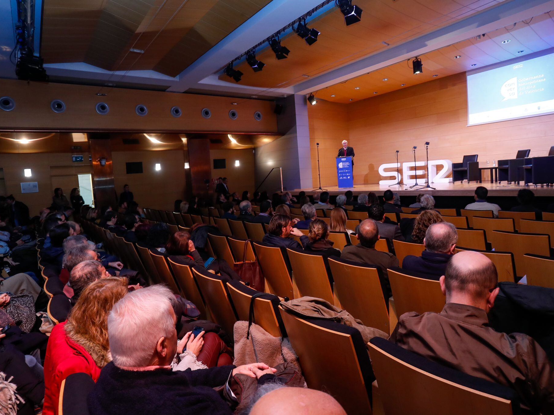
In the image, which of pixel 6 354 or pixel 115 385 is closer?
pixel 115 385

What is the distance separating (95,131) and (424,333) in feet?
33.2

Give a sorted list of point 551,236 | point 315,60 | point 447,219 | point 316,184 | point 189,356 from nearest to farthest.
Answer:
point 189,356 < point 551,236 < point 447,219 < point 315,60 < point 316,184

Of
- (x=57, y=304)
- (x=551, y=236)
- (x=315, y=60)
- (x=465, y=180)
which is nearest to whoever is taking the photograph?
(x=57, y=304)

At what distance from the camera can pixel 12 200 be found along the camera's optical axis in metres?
9.37

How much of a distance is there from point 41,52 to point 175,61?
109 inches

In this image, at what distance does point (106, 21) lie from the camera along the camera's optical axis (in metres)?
6.08

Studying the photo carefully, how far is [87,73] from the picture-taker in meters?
8.20

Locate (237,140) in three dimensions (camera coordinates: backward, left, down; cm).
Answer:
(-1321, 155, -265)

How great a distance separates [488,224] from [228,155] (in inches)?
449

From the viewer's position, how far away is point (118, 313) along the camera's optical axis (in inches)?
44.5

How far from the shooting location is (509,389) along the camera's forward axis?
91 centimetres

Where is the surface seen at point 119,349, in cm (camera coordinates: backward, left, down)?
(-109, 51, 46)

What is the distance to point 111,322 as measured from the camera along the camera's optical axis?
1.13 m

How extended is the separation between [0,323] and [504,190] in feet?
27.5

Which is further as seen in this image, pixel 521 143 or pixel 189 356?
pixel 521 143

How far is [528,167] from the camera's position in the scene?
7.71 meters

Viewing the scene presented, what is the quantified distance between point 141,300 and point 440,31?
29.8ft

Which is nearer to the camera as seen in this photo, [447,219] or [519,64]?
[447,219]

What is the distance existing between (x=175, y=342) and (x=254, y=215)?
18.7 ft

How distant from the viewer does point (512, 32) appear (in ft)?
26.6

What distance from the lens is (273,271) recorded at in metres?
3.42

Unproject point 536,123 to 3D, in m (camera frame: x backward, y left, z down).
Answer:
(-9.91, -7.58, -2.45)
